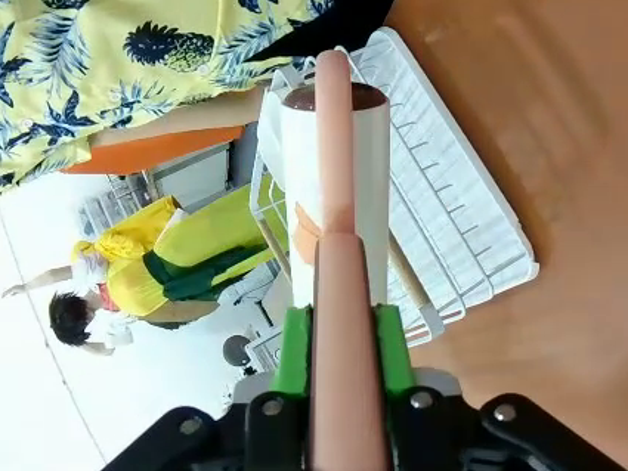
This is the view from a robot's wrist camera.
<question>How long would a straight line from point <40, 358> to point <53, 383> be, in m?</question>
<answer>0.25 meters</answer>
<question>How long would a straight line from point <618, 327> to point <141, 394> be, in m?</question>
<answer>4.74 meters</answer>
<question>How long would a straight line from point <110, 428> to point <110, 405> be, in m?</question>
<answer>0.22 meters</answer>
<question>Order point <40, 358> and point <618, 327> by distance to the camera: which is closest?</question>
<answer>point <618, 327></answer>
